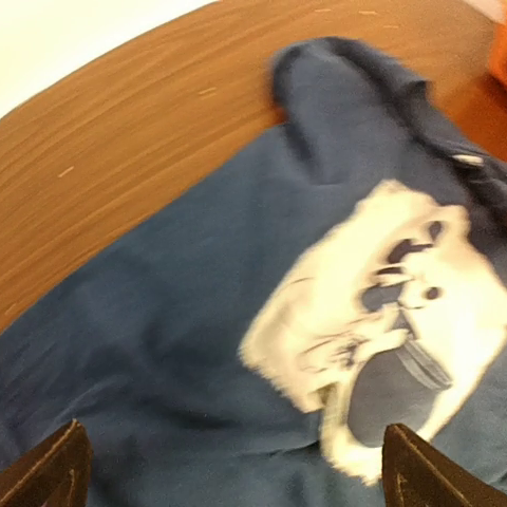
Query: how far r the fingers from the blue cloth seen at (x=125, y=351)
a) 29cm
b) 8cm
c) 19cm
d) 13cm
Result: d) 13cm
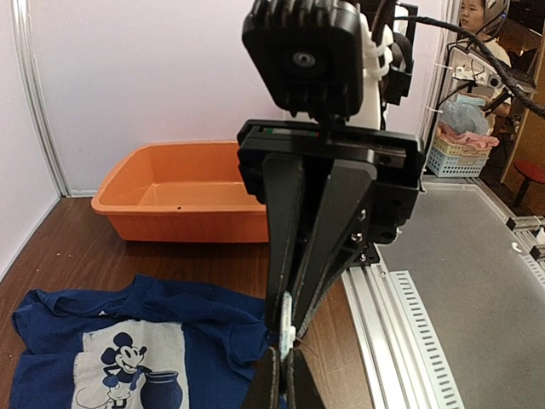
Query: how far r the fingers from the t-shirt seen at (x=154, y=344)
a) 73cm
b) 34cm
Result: b) 34cm
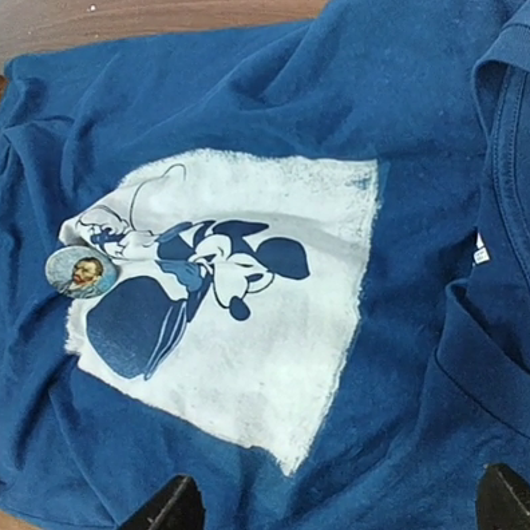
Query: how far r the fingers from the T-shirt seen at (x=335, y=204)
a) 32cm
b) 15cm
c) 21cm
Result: b) 15cm
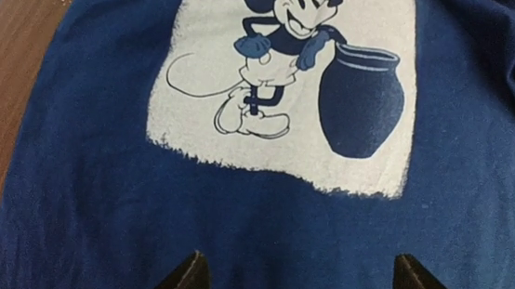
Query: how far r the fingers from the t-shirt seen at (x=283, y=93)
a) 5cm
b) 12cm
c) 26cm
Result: b) 12cm
